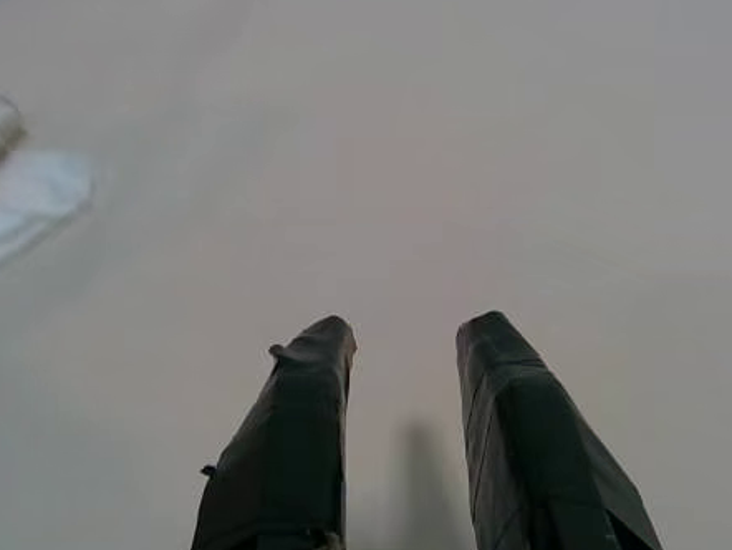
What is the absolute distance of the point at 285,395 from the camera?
77mm

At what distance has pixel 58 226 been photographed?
0.214 m

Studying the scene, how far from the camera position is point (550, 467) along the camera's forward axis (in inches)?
2.71

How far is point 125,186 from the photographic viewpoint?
0.219 m

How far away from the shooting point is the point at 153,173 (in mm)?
221

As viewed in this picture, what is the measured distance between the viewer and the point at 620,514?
0.067 meters

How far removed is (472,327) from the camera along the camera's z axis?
3.92 inches

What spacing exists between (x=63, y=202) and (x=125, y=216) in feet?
0.084

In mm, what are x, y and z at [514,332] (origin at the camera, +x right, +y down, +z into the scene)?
(21, 8, 97)

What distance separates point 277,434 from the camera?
0.236 ft

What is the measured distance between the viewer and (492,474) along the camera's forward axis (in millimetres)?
78

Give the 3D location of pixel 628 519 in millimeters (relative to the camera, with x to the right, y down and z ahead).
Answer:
(26, 24, 68)

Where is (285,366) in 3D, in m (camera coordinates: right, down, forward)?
(-0.010, 0.011, 0.082)
